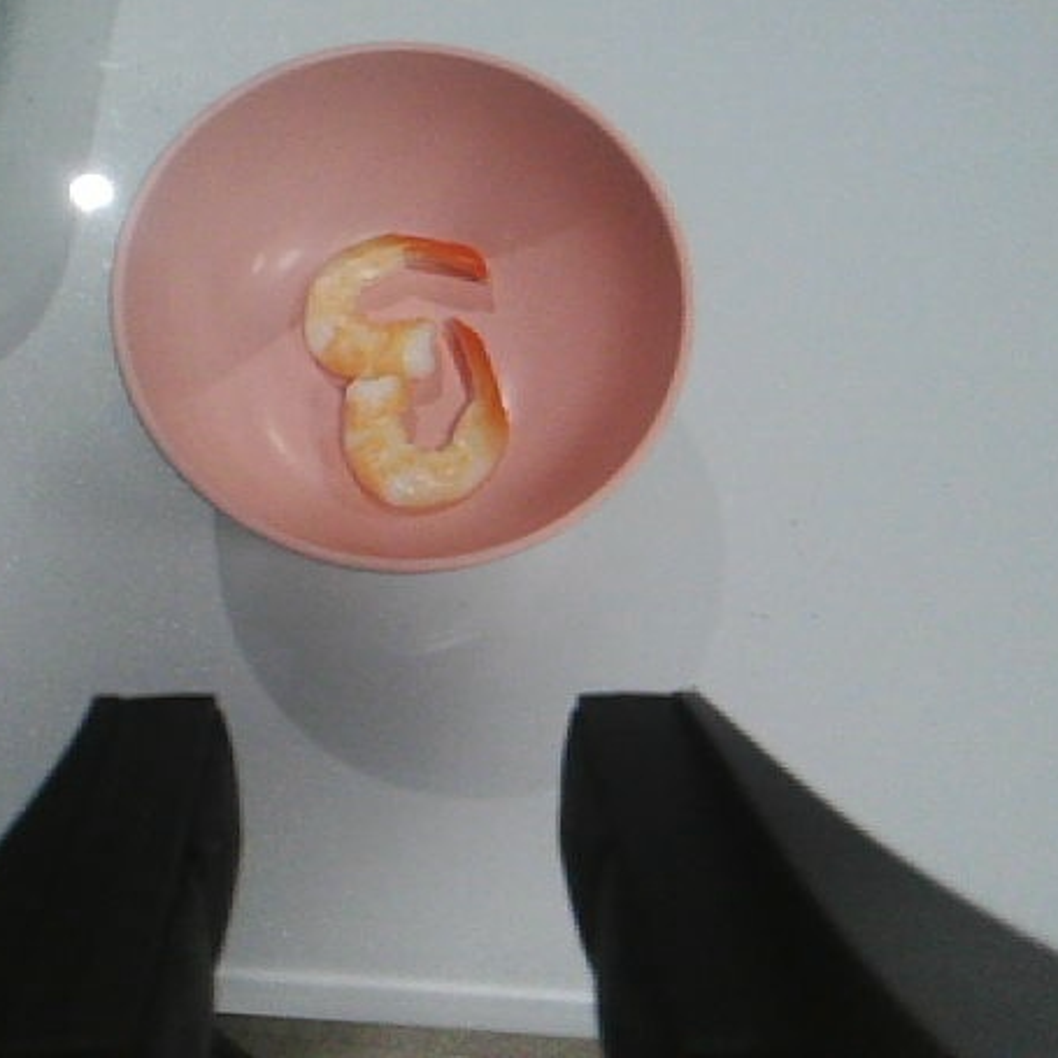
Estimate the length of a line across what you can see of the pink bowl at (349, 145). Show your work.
Real span: about 13.5 cm
Opposite edges: (112, 308), (687, 308)
Span in pixels = 687 - 112 = 575 px
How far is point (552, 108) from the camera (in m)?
0.29
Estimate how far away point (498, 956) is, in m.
0.28
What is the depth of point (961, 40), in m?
0.37
